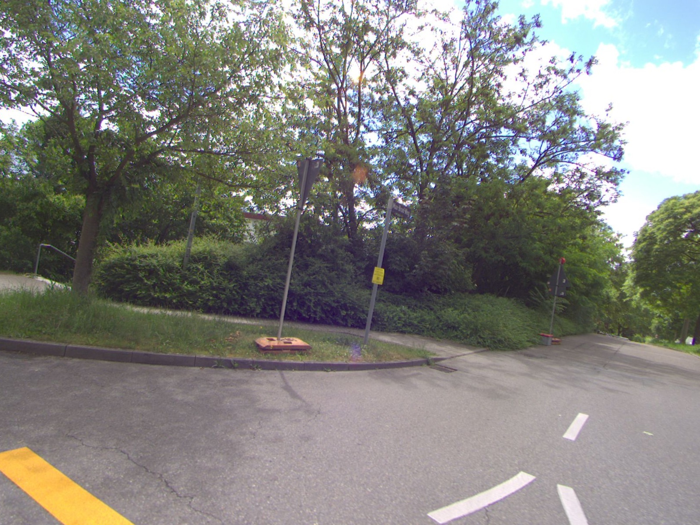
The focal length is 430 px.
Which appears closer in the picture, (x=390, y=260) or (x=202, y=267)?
(x=202, y=267)

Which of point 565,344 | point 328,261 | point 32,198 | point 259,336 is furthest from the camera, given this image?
point 565,344

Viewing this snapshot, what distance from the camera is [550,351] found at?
13.3 metres

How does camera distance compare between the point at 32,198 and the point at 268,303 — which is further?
the point at 32,198

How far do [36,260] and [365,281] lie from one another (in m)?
10.6

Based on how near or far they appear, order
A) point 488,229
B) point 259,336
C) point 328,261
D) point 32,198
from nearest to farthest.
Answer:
1. point 259,336
2. point 328,261
3. point 32,198
4. point 488,229

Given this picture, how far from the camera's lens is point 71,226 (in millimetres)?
14980

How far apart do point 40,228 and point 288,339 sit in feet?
35.0

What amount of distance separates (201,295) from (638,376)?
11.1 metres

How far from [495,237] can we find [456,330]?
5.68 meters

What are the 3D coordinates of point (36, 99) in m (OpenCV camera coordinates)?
(-3.20, -1.60, 4.38)

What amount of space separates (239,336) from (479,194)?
9625 mm

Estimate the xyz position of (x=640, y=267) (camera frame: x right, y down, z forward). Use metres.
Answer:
(21.58, 0.35, 32.61)

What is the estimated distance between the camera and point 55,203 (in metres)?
13.6

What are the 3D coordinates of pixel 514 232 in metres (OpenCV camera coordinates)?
(6.37, -1.12, 16.90)

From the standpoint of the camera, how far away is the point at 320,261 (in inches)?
484

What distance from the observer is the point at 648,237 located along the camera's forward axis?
3160cm

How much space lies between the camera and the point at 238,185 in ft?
33.3

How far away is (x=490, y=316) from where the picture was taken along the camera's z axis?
12.5 metres

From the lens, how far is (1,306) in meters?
6.54

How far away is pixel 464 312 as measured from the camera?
13.0 meters

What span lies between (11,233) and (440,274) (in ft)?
43.1

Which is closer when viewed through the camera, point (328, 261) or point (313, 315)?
point (313, 315)
